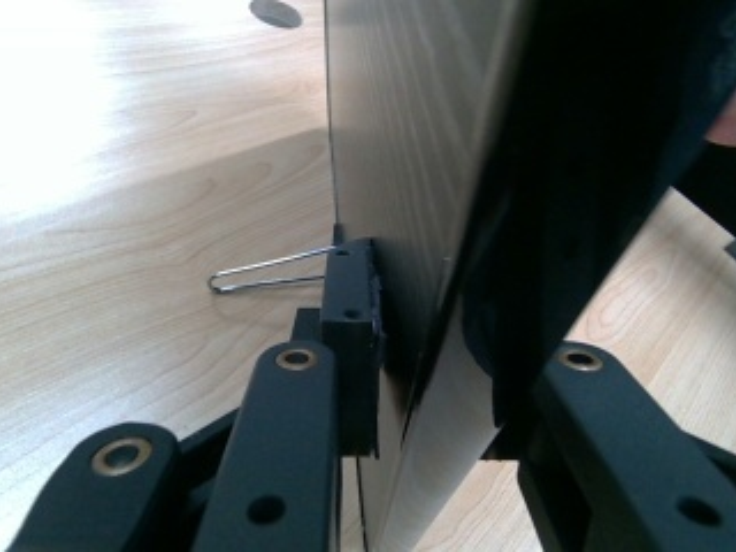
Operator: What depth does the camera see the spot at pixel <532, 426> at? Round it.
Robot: approximately 8 cm
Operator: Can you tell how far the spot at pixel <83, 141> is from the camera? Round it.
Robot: approximately 29 cm
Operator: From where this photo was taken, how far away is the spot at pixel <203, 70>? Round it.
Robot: approximately 37 cm
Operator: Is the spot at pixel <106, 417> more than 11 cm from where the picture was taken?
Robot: yes
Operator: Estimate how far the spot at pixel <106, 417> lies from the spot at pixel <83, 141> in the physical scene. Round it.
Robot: approximately 17 cm
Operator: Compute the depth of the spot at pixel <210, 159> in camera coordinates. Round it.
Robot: approximately 32 cm
